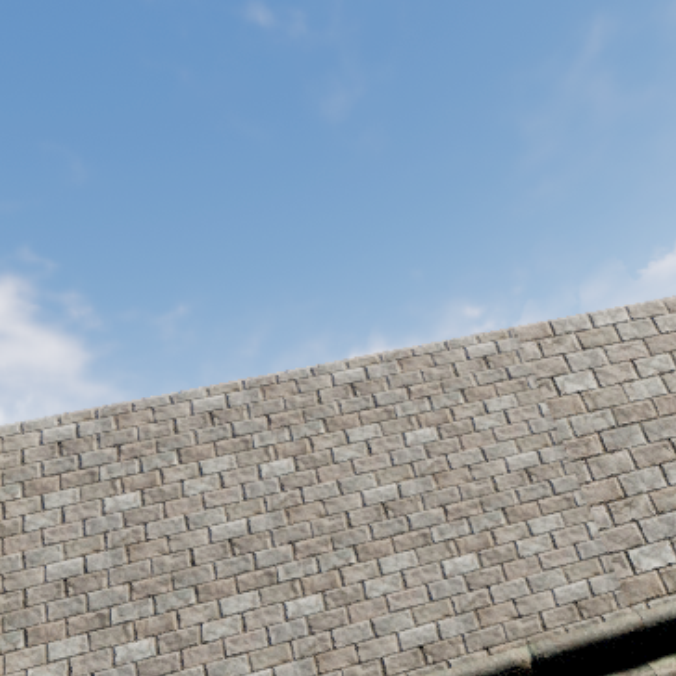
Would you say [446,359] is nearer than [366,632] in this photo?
No

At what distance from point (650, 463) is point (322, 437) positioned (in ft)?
8.65

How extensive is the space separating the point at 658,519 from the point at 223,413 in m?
3.47

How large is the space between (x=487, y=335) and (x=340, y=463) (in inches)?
67.8

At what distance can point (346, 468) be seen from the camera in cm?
447

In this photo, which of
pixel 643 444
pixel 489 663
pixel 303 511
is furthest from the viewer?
pixel 643 444

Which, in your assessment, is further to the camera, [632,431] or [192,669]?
[632,431]

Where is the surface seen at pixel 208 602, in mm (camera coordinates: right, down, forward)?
(-873, 1831, 3975)

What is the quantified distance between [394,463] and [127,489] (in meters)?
1.98

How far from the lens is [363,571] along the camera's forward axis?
4074 mm

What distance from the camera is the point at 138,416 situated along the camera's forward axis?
4687 millimetres

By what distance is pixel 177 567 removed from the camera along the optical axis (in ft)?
13.4

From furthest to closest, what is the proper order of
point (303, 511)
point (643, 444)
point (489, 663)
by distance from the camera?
1. point (643, 444)
2. point (303, 511)
3. point (489, 663)

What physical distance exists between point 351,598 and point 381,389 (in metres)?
1.65

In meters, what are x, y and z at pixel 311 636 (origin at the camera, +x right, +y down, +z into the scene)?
(-0.18, 2.04, 3.86)

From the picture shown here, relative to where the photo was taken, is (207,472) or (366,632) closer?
(366,632)

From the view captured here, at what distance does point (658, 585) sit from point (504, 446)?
4.91 feet

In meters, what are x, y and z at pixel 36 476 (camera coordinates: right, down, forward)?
(-2.18, 1.04, 4.44)

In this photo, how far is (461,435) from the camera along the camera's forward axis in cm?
462

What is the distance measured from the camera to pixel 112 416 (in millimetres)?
4687

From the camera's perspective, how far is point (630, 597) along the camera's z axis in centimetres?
397

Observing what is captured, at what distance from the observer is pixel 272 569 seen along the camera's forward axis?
409cm

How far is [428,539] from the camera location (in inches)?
165
